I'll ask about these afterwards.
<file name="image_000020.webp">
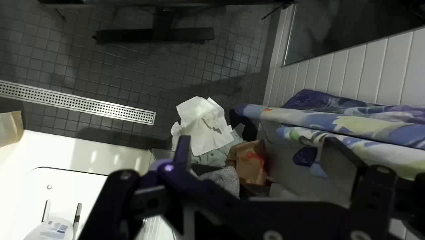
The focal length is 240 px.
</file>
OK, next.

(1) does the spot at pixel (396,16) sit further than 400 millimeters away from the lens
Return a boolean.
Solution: true
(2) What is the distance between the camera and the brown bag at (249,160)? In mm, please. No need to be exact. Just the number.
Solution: 1155
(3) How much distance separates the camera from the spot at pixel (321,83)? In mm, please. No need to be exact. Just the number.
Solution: 1013
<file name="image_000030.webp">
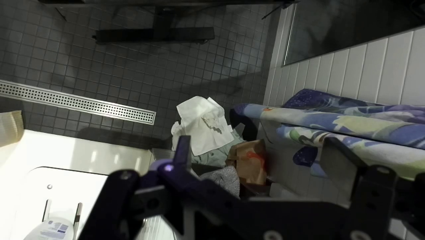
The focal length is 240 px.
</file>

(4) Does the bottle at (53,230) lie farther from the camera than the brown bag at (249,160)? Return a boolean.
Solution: false
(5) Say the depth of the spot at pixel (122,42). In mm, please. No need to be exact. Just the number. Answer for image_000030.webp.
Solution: 1168
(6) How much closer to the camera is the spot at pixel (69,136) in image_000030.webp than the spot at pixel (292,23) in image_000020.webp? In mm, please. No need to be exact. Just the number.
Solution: 249
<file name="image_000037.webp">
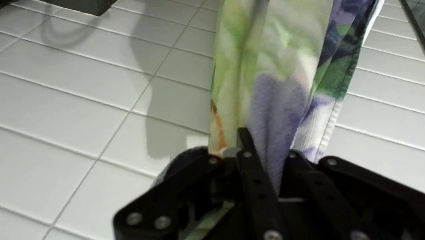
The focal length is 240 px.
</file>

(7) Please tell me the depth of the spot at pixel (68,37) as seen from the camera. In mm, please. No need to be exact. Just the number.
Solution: 396
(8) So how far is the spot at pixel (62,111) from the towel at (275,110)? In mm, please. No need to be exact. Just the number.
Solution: 281
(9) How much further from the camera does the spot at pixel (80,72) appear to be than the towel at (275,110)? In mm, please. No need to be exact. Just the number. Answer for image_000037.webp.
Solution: 210
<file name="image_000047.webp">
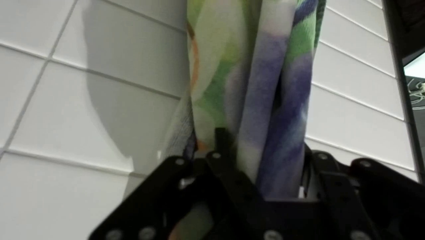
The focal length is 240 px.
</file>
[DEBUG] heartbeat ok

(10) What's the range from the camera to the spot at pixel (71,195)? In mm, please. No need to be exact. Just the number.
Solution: 169
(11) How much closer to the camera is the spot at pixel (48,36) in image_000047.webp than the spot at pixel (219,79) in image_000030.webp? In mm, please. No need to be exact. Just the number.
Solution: 1161
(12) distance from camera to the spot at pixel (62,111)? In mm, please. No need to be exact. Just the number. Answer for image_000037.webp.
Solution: 307
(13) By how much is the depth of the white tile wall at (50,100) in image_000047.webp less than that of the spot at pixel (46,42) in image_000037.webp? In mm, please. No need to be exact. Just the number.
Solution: 201
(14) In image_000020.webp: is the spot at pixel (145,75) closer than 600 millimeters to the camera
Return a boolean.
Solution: false
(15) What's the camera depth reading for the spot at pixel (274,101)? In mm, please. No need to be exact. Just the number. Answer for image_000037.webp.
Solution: 142
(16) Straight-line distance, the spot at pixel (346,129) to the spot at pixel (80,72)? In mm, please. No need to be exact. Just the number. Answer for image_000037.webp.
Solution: 383
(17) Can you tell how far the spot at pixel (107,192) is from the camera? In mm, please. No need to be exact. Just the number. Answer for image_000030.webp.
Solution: 96
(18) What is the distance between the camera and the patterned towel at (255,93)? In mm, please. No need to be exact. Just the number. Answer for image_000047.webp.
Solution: 133
